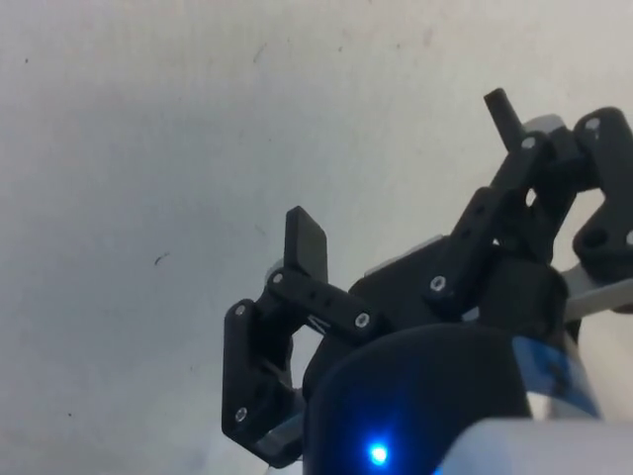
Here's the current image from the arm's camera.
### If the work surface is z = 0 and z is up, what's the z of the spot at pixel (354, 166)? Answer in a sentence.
It's 0.0 in up.

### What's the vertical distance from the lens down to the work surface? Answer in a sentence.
The camera is at 14.2 in.

